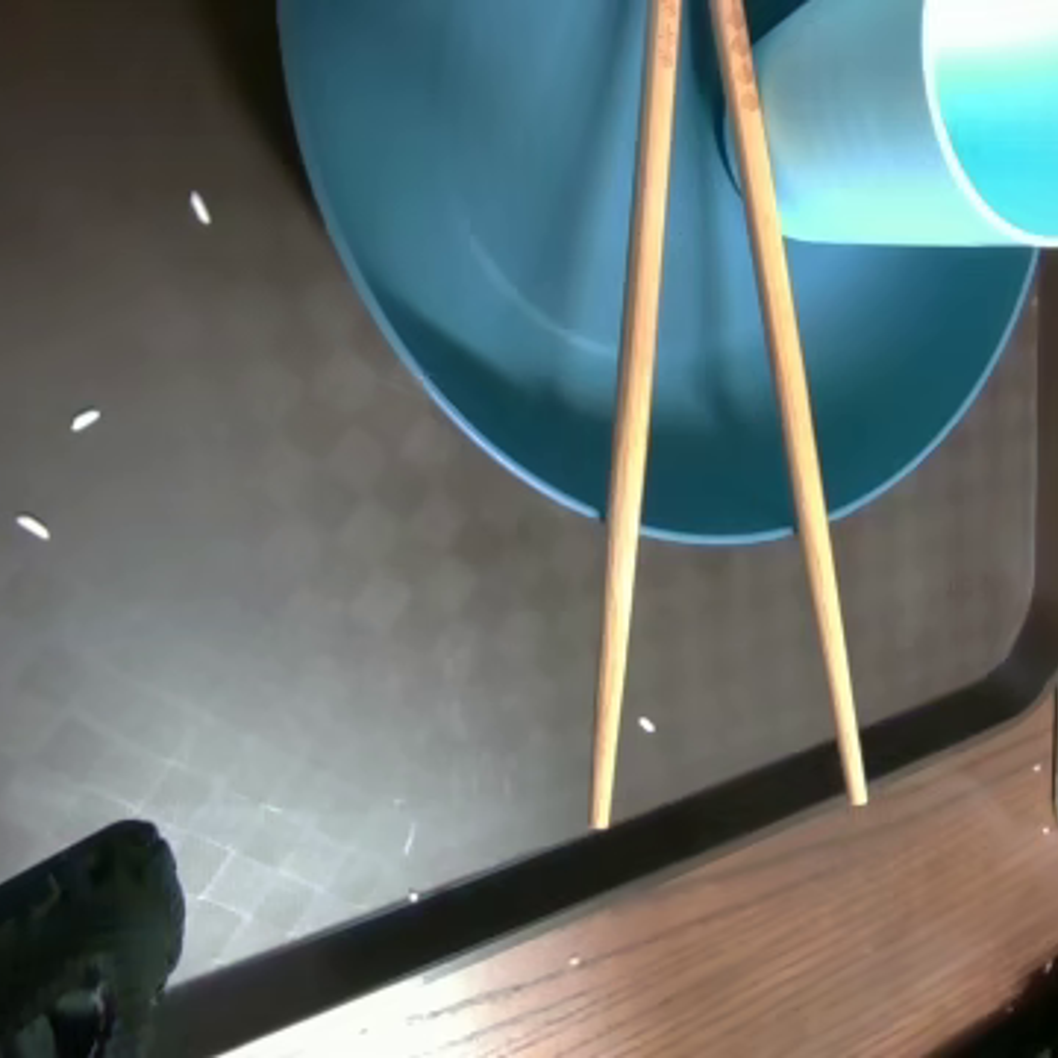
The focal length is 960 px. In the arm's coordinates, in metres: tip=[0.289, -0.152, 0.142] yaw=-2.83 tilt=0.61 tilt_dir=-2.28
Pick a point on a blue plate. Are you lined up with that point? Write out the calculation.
Blue plate: pixel (465, 98)
Going straight down, the gripper lands at: (284, 587)
Gap right in the picture ≈ 0.045 m
Gap up in the picture ≈ 0.113 m
Picture right, in the arm's axes = (cos(yaw), sin(yaw)) = (cos(-2.83), sin(-2.83)) = (-0.952, -0.307)
Picture up, in the arm's axes = (-sin(yaw), cos(yaw)) = (0.307, -0.952)
Move = gap right × picture right + gap up × picture up = 0.045 × (-0.952, -0.307) + 0.113 × (0.307, -0.952) = (-0.008, -0.121) m
Target = tip + move = (0.289, -0.152) + (-0.008, -0.121) = (0.281, -0.273) m
Distance to move = √((-0.008)² + (-0.121)²) = 0.121 m
Lined up (within 0.02 m)? 0.121 ≥ 0.02, so no
